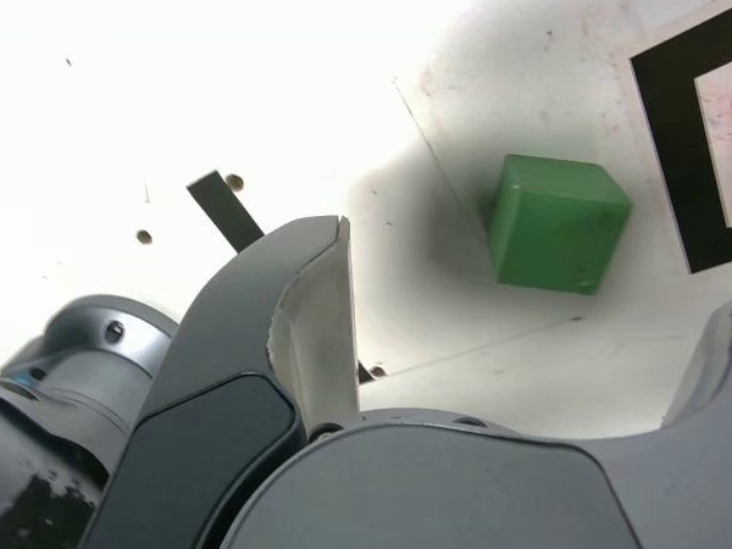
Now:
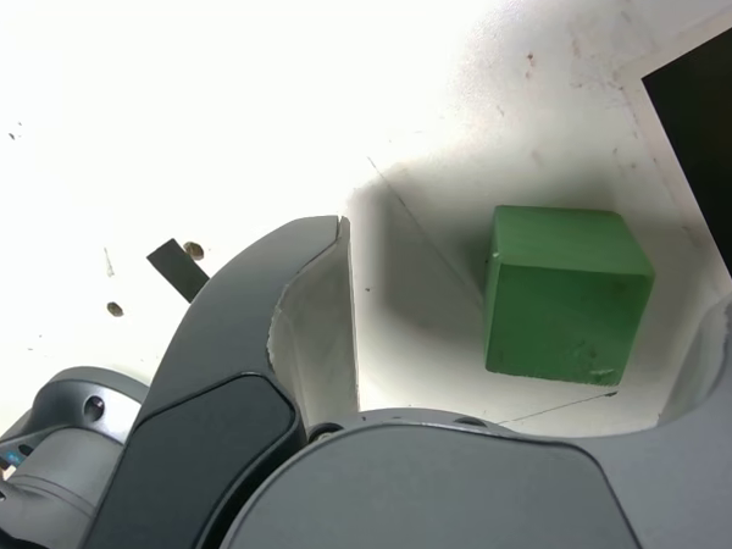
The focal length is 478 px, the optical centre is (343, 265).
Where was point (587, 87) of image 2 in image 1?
[589, 61]
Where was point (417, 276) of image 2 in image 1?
[433, 213]
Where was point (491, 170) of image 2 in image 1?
[506, 124]
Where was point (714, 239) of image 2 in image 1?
[667, 191]
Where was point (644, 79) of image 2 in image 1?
[631, 59]
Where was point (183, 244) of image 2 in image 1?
[225, 176]
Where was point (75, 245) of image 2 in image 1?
[114, 173]
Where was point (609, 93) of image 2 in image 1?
[605, 68]
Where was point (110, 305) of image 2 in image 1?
[140, 233]
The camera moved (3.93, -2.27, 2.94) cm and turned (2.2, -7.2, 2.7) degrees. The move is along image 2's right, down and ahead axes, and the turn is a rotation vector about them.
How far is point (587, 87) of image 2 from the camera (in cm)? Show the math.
In image 1: (589, 61)
Lens distortion: small
With the camera's turn undone = (589, 61) rotated by (-2.2, 7.2, -2.7) degrees = (655, 55)
Shift in x = 655 - 587 = 68 px
Pixels from centre = 655 - 343 = 312 px
Depth = (focal length * move right - pixels from centre * move ahead) / shift = (478 * 3.93 - 312 * 2.94) / 68 = (1878.54 - 917.28) / 68 = 961.26 / 68 = 14.1 cm
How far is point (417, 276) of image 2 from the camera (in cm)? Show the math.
In image 1: (433, 213)
Lens distortion: small
With the camera's turn undone = (433, 213) rotated by (-2.2, 7.2, -2.7) degrees = (494, 224)
Shift in x = 494 - 417 = 77 px
Pixels from centre = 494 - 343 = 151 px
Depth = (focal length * move right - pixels from centre * move ahead) / shift = (478 * 3.93 - 151 * 2.94) / 77 = (1878.54 - 443.94) / 77 = 1434.6 / 77 = 18.6 cm
